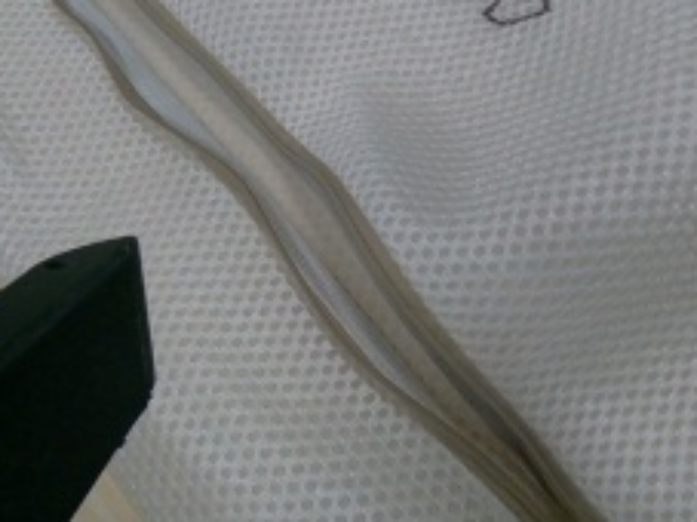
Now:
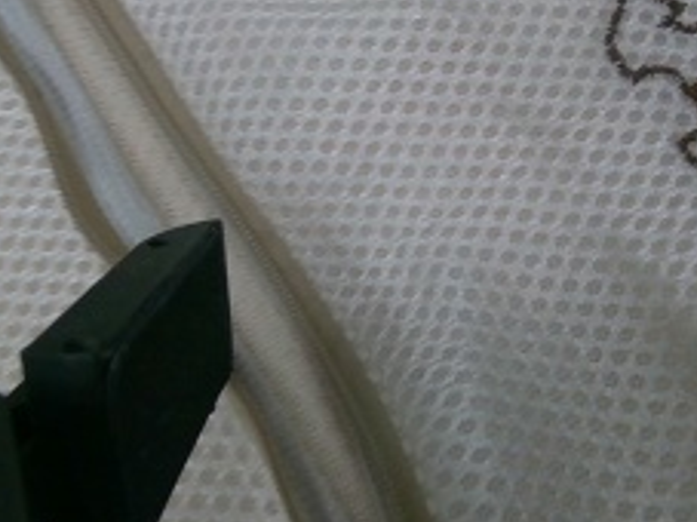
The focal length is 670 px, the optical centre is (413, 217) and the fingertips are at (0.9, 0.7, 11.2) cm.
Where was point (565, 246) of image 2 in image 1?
[423, 74]
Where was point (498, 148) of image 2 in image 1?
[377, 30]
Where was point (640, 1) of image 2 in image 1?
out of view
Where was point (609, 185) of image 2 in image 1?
[445, 39]
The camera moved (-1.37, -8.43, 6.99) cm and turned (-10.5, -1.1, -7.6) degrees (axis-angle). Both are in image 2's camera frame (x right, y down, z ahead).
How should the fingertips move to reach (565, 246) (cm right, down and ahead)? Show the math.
In image 1: (423, 74)
Lens distortion: small
With the camera's turn undone = (423, 74) rotated by (10.5, 1.1, 7.6) degrees = (465, -57)
Parallax in y = -57 − 246 = -303 px
Pixels from centre = -57 − 217 = -274 px
Depth = (focal length × move down − pixels from centre × move ahead) ÷ parallax = (670 × (-8.43) − (-274) × 6.99) ÷ (-303) = (-5648.1 − (-1915.26)) ÷ (-303) = -3732.84 ÷ (-303) = 12.3 cm
Right of the camera = (x − centre x) × depth ÷ focal length = (565 − 413) × 12.3 ÷ 670 = 2.8 cm
Down from the camera = (y − centre y) × depth ÷ focal length = (246 − 217) × 12.3 ÷ 670 = 0.5 cm
From the fingertips = (right, down, depth) − fingertips = (2.8, 0.5, 12.3) − (0.9, 0.7, 11.2) = (1.9, -0.2, 1.1) cm
Between the fingers? maybe
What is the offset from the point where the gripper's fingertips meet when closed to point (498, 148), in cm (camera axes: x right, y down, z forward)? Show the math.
In image 1: (377, 30)
Lens distortion: small
With the camera's turn undone = (377, 30) rotated by (10.5, 1.1, 7.6) degrees = (423, -113)
Parallax in y = -113 − 148 = -261 px
Pixels from centre = -113 − 217 = -330 px
Depth = (focal length × move down − pixels from centre × move ahead) ÷ parallax = (670 × (-8.43) − (-330) × 6.99) ÷ (-261) = (-5648.1 − (-2306.7)) ÷ (-261) = -3341.4 ÷ (-261) = 12.8 cm
Right of the camera = (x − centre x) × depth ÷ focal length = (498 − 413) × 12.8 ÷ 670 = 1.6 cm
Down from the camera = (y − centre y) × depth ÷ focal length = (148 − 217) × 12.8 ÷ 670 = -1.3 cm
From the fingertips = (right, down, depth) − fingertips = (1.6, -1.3, 12.8) − (0.9, 0.7, 11.2) = (0.7, -2.0, 1.6) cm
Between the fingers? no
